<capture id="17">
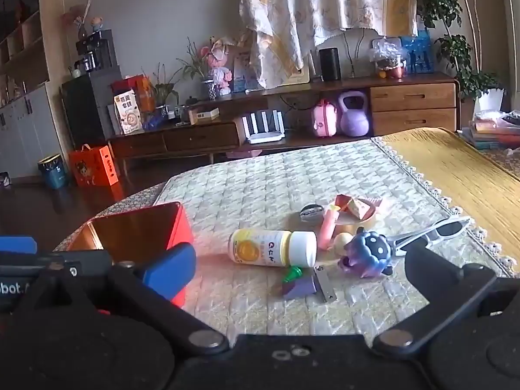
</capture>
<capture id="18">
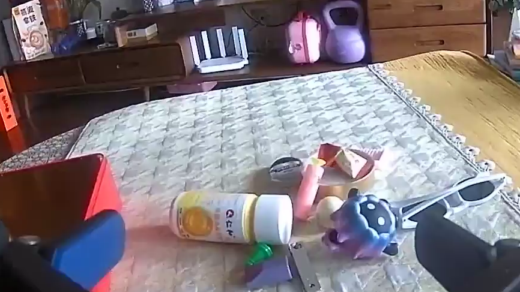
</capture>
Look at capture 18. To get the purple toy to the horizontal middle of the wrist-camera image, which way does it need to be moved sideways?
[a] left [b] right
[a] left
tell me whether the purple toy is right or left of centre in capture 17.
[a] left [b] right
[b] right
